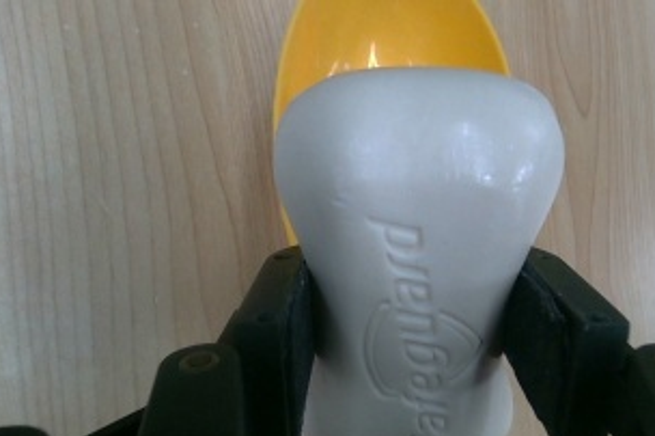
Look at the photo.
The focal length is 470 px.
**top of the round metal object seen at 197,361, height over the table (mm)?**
About 107 millimeters

